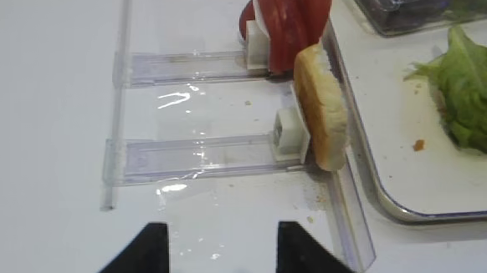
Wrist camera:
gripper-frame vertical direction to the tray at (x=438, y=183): down
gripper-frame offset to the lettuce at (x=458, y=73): 19.4cm to the right / 1.1cm up / 23.2cm forward
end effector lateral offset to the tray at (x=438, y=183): 16.5cm to the right
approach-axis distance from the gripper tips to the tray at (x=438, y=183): 17.8cm
